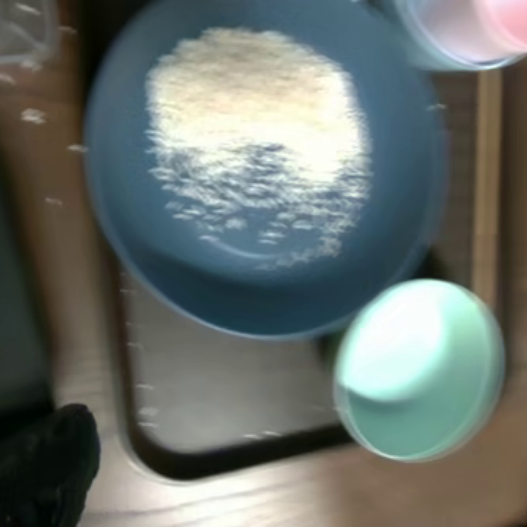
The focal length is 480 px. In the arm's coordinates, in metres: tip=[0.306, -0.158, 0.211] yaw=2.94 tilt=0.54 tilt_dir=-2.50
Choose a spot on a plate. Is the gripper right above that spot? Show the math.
Plate: pixel (270, 251)
Where the gripper would land: (191, 302)
Gap right in the image ≈ 0.052 m
Gap up in the image ≈ 0.028 m
Image right, in the arm's axes = (cos(yaw), sin(yaw)) = (cos(2.94), sin(2.94)) = (-0.980, 0.200)
Image up, in the arm's axes = (-sin(yaw), cos(yaw)) = (-0.200, -0.980)
Move = gap right × image right + gap up × image up = 0.052 × (-0.980, 0.200) + 0.028 × (-0.200, -0.980) = (-0.057, -0.017) m
New position = tip + move = (0.306, -0.158) + (-0.057, -0.017) = (0.249, -0.175) m
Distance to move = √((-0.057)² + (-0.017)²) = 0.059 m
Lined up (within 0.02 m)? 0.059 ≥ 0.02, so no
